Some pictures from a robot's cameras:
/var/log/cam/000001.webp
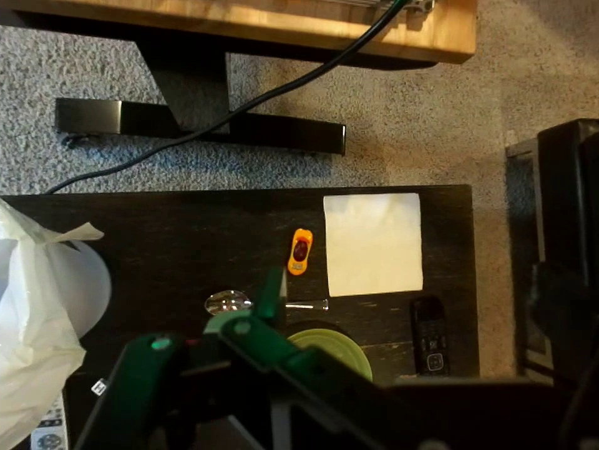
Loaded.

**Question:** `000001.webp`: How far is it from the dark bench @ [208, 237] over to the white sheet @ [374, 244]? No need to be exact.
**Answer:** 0.27 metres

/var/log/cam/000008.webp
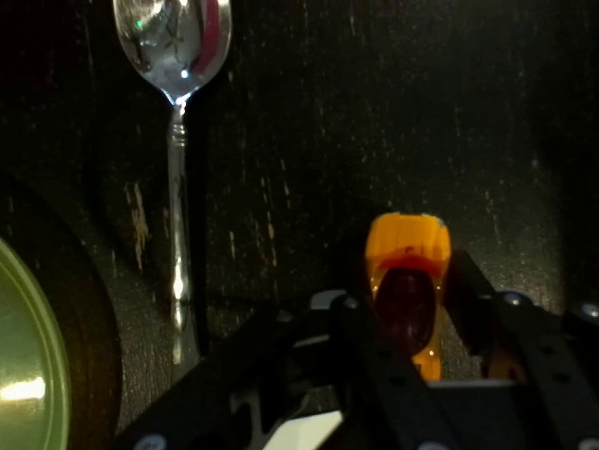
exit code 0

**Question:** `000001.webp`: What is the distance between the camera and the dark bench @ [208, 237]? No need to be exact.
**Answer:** 0.73 metres

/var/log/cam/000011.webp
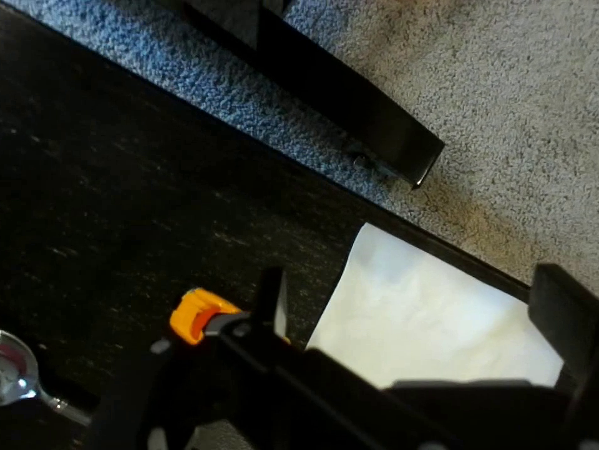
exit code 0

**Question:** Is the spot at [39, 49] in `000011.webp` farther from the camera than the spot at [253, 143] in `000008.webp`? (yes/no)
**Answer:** yes

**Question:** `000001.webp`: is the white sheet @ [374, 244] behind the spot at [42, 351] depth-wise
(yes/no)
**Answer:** yes

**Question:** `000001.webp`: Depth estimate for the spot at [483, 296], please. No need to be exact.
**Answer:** 1.23 metres

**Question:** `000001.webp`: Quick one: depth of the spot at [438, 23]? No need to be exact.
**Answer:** 0.46 metres

